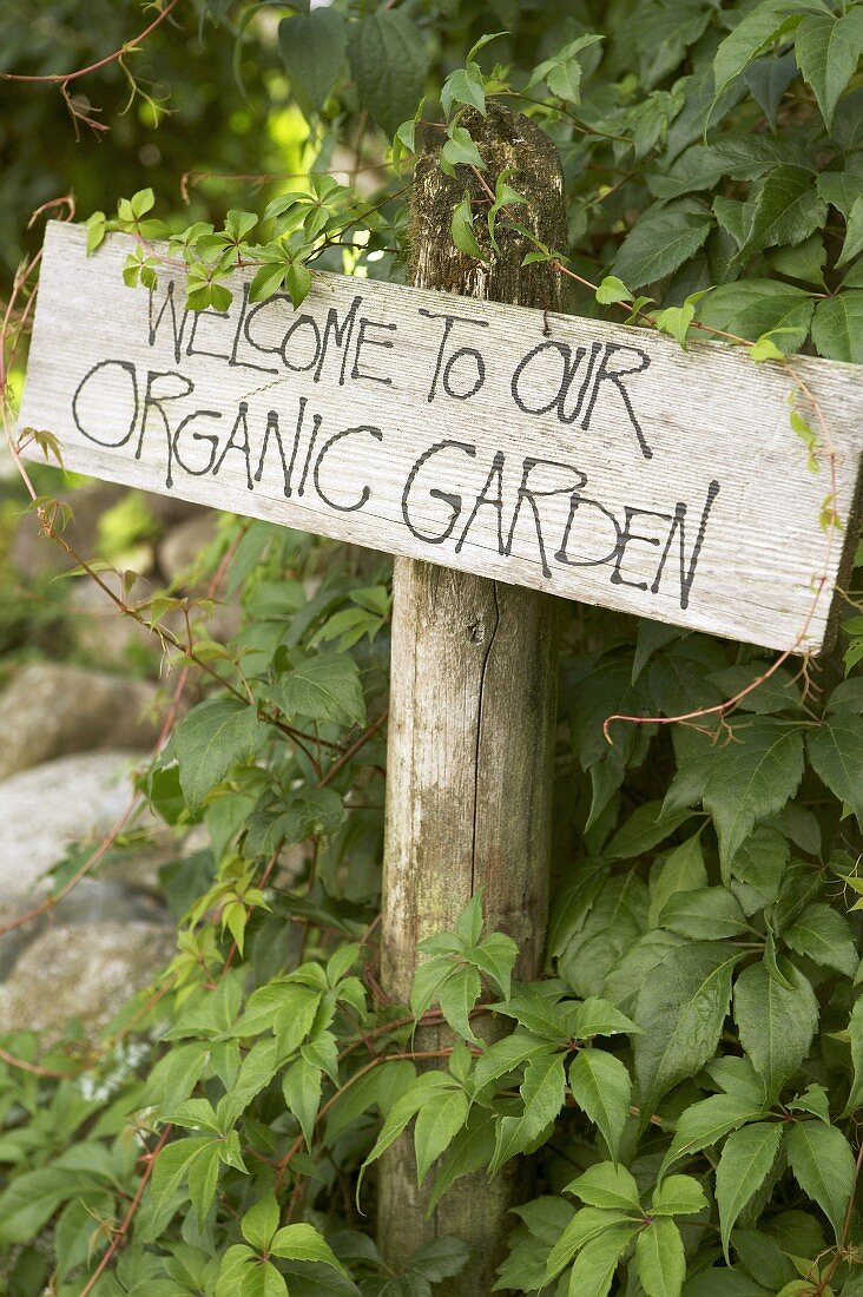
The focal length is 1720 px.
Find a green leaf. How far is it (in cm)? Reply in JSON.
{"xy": [680, 1015], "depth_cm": 99.8}
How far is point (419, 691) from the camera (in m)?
1.07
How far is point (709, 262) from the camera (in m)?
1.10
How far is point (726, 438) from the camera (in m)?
0.92
